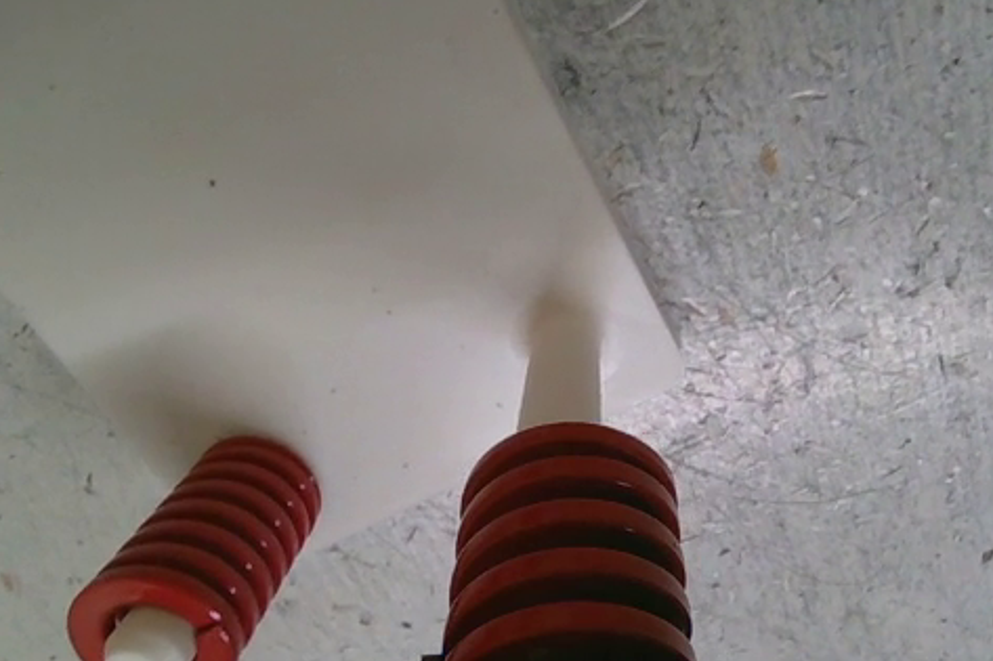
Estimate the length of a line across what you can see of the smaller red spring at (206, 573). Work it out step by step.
True size: about 2.8 cm
Edges: (147, 521), (258, 620)
Size in pixels = sqrt((258 - 147)^2 + (620 - 521)^2) = 149 px
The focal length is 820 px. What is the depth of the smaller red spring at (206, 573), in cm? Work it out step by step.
Distance from the camera = focal length * true size / size in pixels = 820 * 2.8 / 149 = 15.4 cm
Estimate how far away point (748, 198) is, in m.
0.171
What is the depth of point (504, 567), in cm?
9.3
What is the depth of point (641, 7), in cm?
15.6
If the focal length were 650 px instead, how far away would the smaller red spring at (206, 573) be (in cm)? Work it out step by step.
Distance from the camera = focal length * true size / size in pixels = 650 * 2.8 / 149 = 12.2 cm
